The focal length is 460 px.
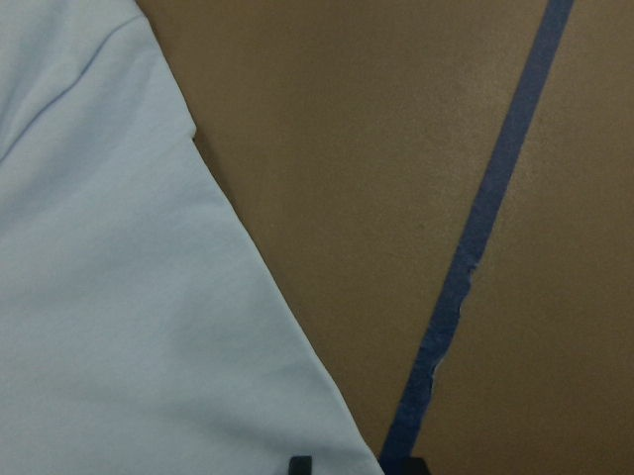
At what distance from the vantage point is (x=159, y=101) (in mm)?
193

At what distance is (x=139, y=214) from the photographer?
0.601 ft

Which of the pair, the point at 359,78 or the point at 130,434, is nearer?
the point at 130,434

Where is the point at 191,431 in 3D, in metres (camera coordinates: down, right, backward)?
(0.071, -0.045, -0.165)

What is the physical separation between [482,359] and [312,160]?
10.0 cm

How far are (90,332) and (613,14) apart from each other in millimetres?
252

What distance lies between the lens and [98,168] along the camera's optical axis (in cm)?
18.8

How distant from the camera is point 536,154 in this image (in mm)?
184

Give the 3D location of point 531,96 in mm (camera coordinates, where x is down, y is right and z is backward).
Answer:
(-58, 88, -189)

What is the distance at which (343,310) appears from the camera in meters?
0.174

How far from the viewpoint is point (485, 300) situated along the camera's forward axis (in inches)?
6.80

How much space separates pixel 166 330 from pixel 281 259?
0.167 ft

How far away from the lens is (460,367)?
16.8cm

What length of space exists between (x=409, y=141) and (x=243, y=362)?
10.9 cm

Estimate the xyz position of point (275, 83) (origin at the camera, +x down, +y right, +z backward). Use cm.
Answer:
(-6.5, -1.8, -19.4)

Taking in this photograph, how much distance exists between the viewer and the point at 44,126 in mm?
191

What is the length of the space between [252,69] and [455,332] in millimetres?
135

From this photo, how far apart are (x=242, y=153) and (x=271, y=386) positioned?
9.2cm

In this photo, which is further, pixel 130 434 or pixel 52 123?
pixel 52 123

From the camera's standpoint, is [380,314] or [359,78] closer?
[380,314]

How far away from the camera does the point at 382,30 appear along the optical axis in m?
0.198
